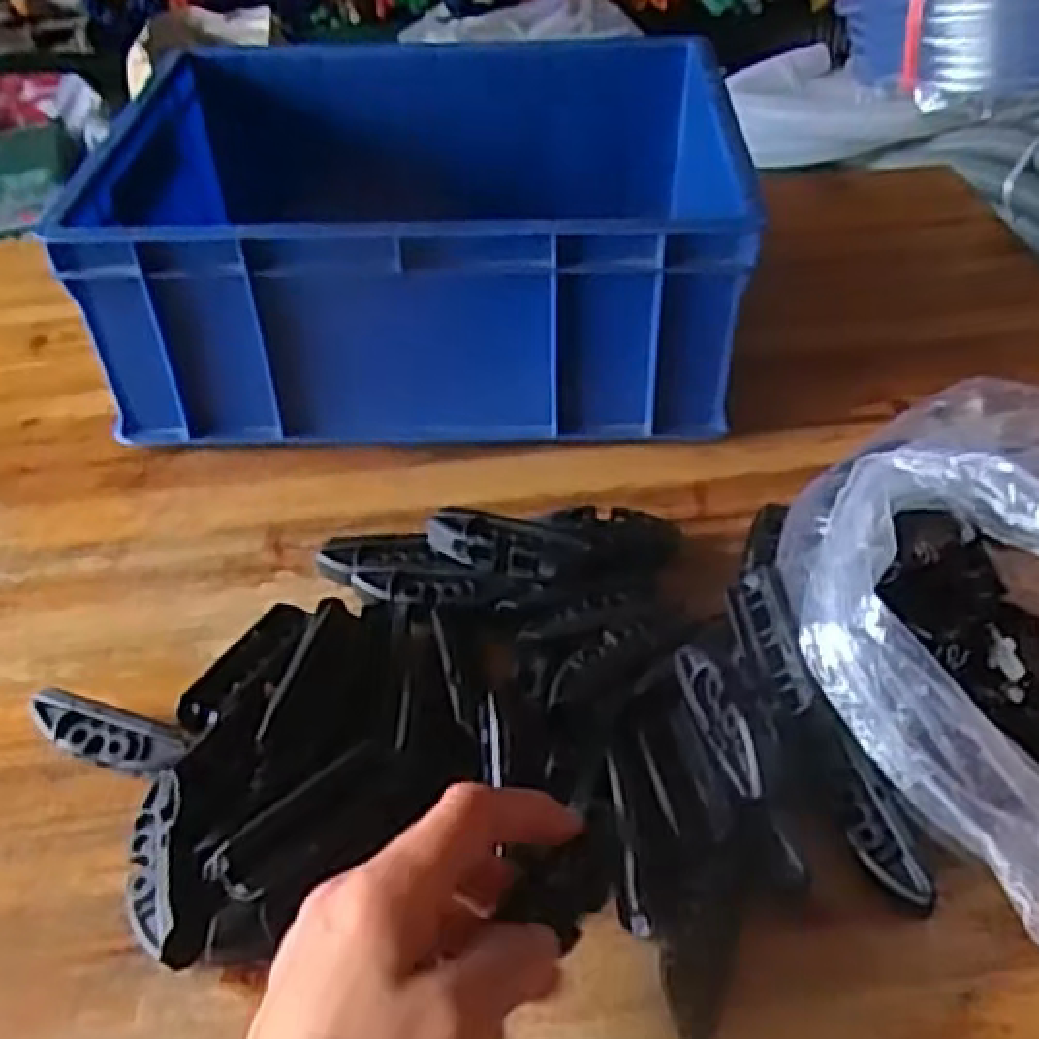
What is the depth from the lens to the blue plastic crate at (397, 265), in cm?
63.5
